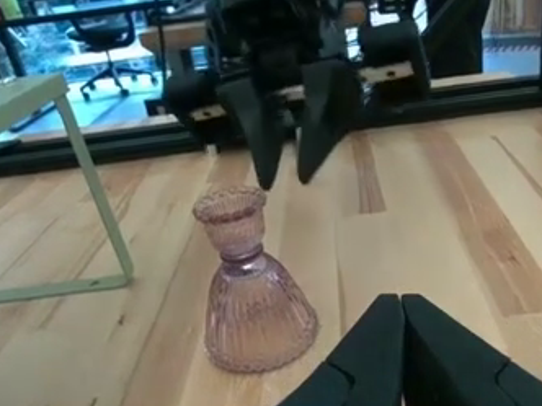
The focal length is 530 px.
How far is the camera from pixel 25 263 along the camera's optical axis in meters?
0.490

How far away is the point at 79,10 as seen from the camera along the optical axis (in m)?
4.071

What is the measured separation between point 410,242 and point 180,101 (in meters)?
0.196

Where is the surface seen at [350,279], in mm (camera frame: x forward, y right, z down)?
(367, 56, 54)

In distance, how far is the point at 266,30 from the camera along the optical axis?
0.357 metres

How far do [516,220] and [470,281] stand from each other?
0.289ft

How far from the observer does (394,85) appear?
0.365 m

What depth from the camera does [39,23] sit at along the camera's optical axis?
4000 millimetres

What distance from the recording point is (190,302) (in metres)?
0.381

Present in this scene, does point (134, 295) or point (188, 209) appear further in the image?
point (188, 209)

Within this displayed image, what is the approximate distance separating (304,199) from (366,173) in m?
0.073

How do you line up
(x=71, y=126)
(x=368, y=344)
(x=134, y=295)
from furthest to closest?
1. (x=134, y=295)
2. (x=71, y=126)
3. (x=368, y=344)

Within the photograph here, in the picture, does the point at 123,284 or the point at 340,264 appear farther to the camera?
the point at 123,284

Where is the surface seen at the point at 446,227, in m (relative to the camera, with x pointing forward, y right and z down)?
(0.403, 0.139, 0.019)

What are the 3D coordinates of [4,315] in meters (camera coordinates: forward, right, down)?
(0.417, -0.193, 0.083)

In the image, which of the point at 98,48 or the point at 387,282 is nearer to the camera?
the point at 387,282

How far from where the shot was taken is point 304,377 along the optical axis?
291 millimetres

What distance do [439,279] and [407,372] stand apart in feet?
0.912

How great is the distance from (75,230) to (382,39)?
0.343 meters

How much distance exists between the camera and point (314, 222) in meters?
0.455

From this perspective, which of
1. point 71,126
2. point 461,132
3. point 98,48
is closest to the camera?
point 71,126

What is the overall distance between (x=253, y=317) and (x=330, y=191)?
0.728 feet

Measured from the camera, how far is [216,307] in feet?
1.043
